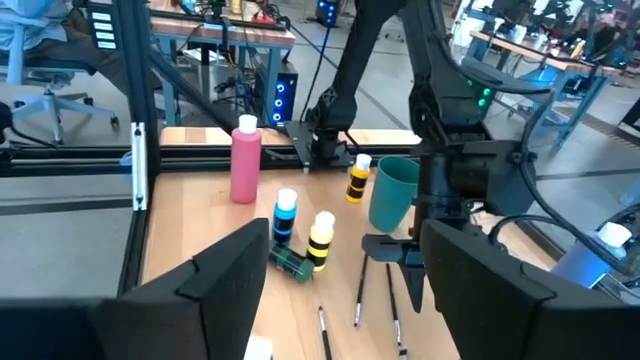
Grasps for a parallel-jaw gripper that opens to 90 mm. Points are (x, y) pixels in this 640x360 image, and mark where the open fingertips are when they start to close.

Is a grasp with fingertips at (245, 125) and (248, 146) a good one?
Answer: Yes

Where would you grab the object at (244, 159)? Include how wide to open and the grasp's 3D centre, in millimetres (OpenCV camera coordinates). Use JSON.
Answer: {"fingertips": [[227, 129], [267, 136]], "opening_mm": 67, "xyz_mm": [-119, -75, 547]}

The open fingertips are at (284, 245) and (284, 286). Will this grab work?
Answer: No

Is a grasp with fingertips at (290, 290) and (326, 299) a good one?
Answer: No

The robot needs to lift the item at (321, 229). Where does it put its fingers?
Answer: [[296, 235], [345, 232]]

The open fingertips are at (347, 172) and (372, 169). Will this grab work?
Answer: Yes

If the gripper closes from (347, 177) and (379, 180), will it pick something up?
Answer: No

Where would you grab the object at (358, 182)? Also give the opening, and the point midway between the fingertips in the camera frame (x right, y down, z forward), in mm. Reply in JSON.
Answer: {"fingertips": [[344, 169], [376, 174]], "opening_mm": 65, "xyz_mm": [82, -11, 632]}

